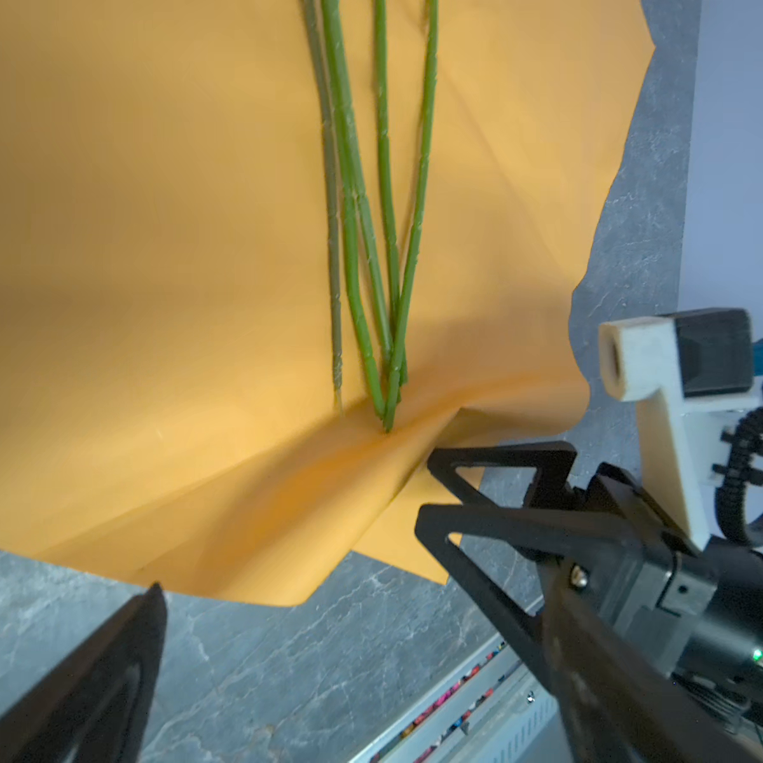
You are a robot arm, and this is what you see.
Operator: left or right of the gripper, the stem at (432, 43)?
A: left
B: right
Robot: B
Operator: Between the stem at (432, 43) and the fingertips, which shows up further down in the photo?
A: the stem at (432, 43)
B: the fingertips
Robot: B
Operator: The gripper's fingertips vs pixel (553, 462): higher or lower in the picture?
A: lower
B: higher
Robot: A
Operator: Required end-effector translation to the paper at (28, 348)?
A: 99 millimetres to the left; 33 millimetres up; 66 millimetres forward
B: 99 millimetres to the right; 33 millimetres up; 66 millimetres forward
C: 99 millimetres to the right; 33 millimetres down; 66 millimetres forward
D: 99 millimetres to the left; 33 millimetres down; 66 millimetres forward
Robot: A
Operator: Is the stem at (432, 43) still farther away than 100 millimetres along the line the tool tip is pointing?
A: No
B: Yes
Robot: B
